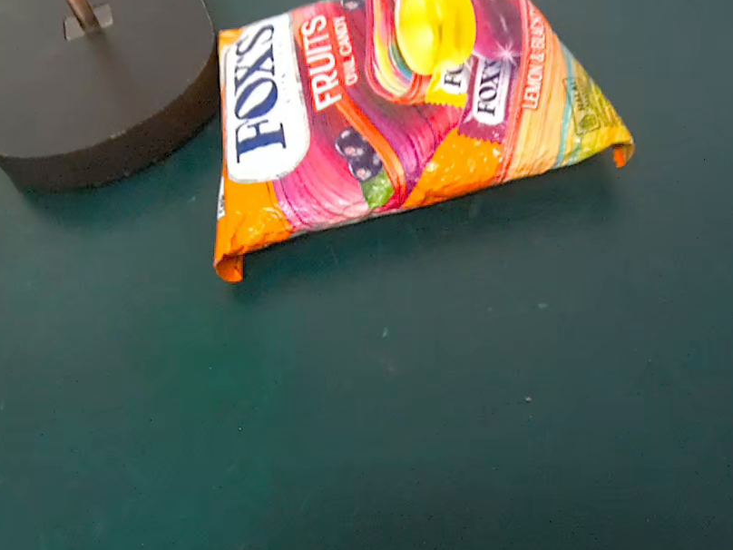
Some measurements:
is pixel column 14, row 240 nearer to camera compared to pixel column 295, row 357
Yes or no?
no
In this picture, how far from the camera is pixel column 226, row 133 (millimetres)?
approximately 247 mm
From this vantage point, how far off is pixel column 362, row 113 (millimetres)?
approximately 238 mm
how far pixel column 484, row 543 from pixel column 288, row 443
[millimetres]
approximately 64 mm
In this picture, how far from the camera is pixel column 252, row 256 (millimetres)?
approximately 239 mm
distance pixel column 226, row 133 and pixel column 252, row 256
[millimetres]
approximately 47 mm
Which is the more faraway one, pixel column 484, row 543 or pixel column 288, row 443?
pixel column 288, row 443
